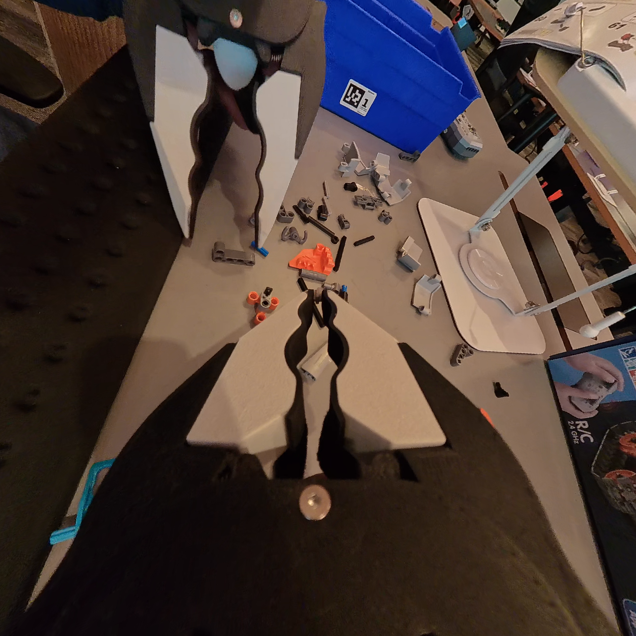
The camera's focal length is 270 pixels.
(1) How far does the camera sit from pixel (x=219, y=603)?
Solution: about 3.8 cm
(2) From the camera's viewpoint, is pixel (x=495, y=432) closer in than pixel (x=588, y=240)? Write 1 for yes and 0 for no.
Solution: 1
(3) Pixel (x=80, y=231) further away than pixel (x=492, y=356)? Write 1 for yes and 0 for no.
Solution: 0
